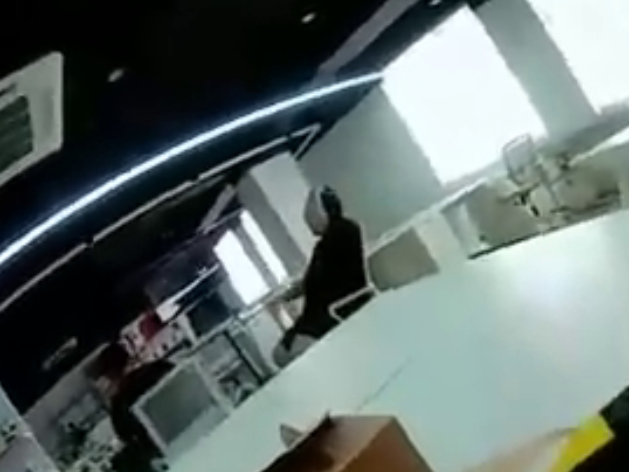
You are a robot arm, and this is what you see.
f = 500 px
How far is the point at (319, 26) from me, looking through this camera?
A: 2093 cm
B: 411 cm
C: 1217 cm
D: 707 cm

B

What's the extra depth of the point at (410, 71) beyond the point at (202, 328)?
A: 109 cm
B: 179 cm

B

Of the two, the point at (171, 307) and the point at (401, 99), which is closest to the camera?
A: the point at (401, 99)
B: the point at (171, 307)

B

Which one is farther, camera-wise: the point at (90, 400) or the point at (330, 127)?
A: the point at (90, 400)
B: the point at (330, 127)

B

